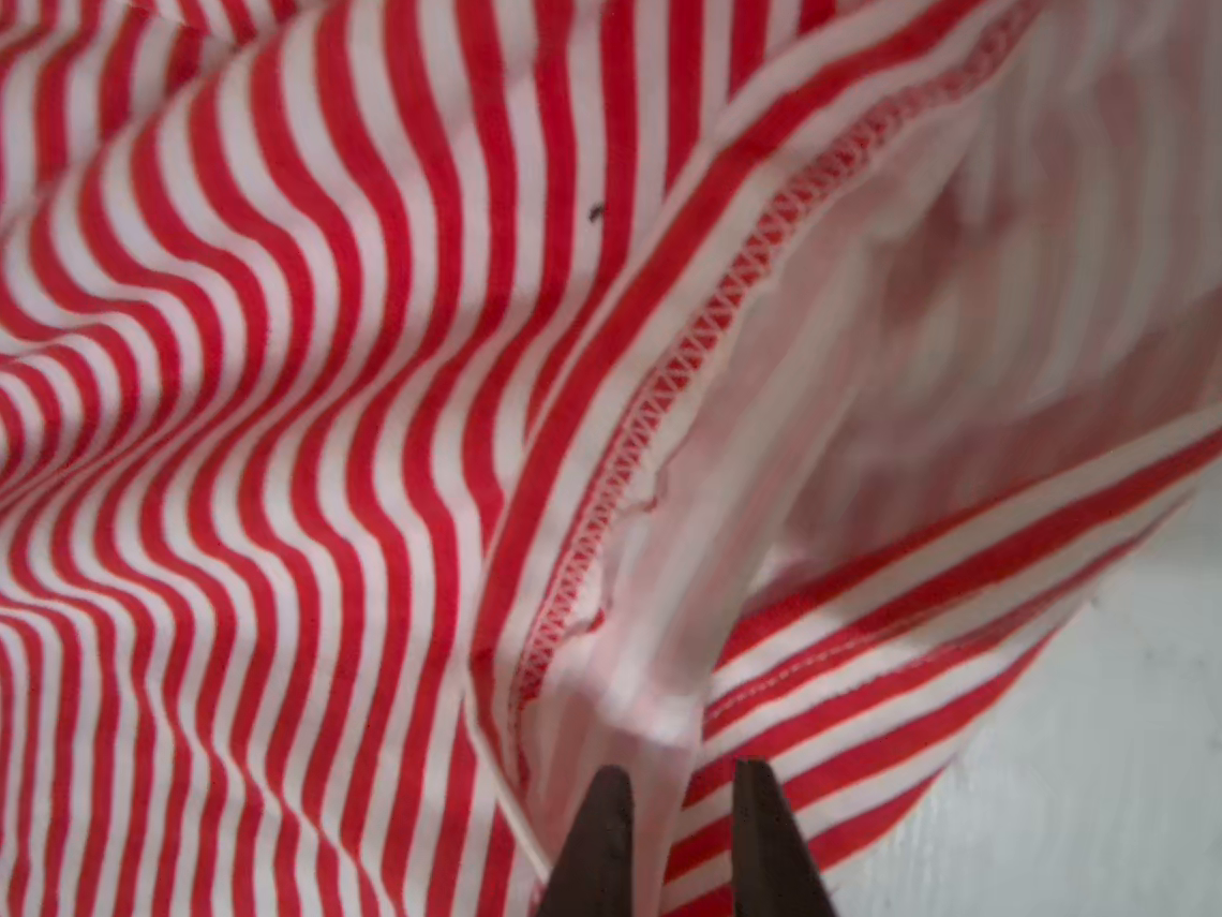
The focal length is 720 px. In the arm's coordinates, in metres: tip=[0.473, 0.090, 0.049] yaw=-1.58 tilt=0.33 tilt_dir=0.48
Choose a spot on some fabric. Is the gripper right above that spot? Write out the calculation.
Fabric: at (328, 396)
Spot straight below the gripper: (688, 713)
Error right in the picture ≈ -0.063 m
Error up in the picture ≈ 0.044 m
Picture right, in the arm's axes = (cos(yaw), sin(yaw)) = (cos(-1.58), sin(-1.58)) = (-0.009, -1.000)
Picture up, in the arm's axes = (-sin(yaw), cos(yaw)) = (1.000, -0.009)
Move = error right × picture right + error up × picture up = -0.063 × (-0.009, -1.000) + 0.044 × (1.000, -0.009) = (0.045, 0.063) m
Target = tip + move = (0.473, 0.090) + (0.045, 0.063) = (0.518, 0.153) m
Length of the move = √(0.045² + 0.063²) = 0.077 m
Lined up (within 0.02 m)? 0.077 ≥ 0.02, so no
